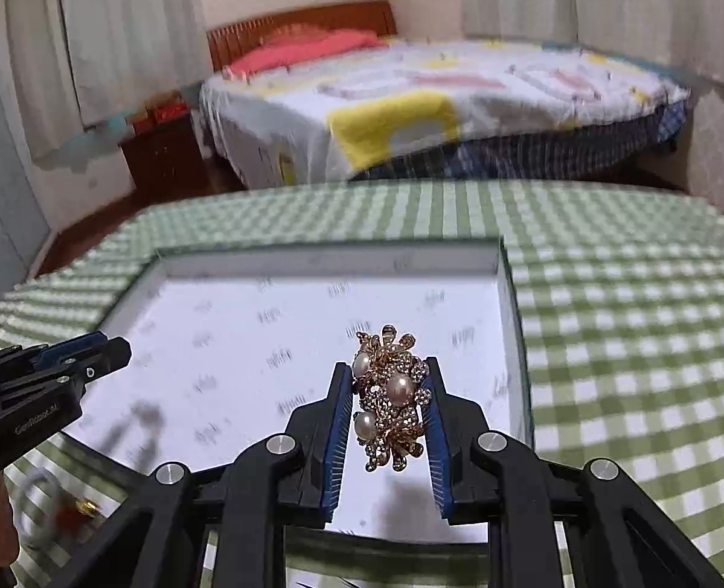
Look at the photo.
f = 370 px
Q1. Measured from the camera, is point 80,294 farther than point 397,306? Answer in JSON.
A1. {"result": true}

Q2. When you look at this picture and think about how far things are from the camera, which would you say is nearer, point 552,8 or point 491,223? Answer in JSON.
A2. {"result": "point 491,223"}

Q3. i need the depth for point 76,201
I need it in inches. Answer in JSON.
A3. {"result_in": 77.4}

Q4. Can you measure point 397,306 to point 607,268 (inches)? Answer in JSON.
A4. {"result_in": 7.2}

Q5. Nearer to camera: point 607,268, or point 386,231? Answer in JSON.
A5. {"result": "point 607,268"}

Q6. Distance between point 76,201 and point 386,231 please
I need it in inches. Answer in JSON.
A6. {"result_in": 103.8}

